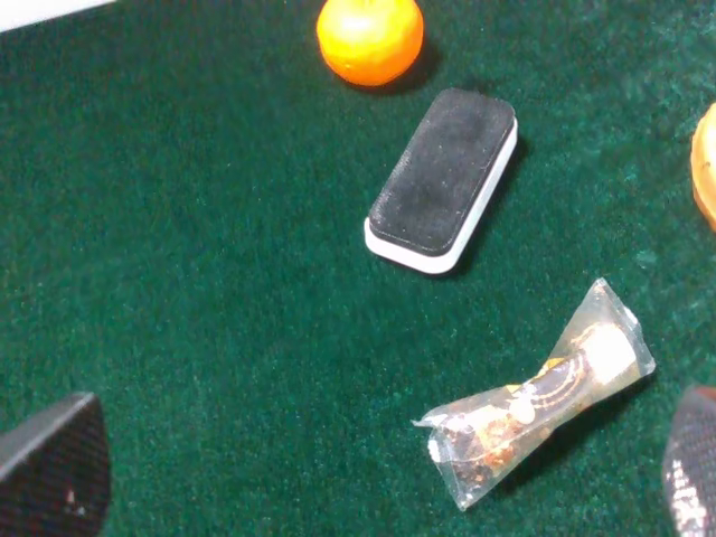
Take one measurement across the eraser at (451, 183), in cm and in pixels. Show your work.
Actual span ≈ 6.0 cm
Opposite edges: (401, 158), (487, 201)
Apparent span = sqrt((487 - 401)^2 + (201 - 158)^2) = 96 px
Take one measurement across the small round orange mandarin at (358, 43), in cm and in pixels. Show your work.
Actual span ≈ 7.3 cm
Opposite edges: (319, 43), (422, 43)
Apparent span = 422 - 319 = 103 px
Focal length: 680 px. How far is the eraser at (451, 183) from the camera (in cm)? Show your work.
Depth = focal length * actual span / apparent span = 680 * 6.0 / 96 = 42.5 cm
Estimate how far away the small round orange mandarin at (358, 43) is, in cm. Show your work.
Depth = focal length * actual span / apparent span = 680 * 7.3 / 103 = 48.2 cm
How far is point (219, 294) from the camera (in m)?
0.42
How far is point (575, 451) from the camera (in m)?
0.35
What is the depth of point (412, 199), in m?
0.41
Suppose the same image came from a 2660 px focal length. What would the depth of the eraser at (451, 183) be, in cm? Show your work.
Depth = focal length * actual span / apparent span = 2660 * 6.0 / 96 = 166.2 cm
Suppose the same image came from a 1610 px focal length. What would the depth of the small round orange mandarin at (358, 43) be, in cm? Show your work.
Depth = focal length * actual span / apparent span = 1610 * 7.3 / 103 = 114.1 cm
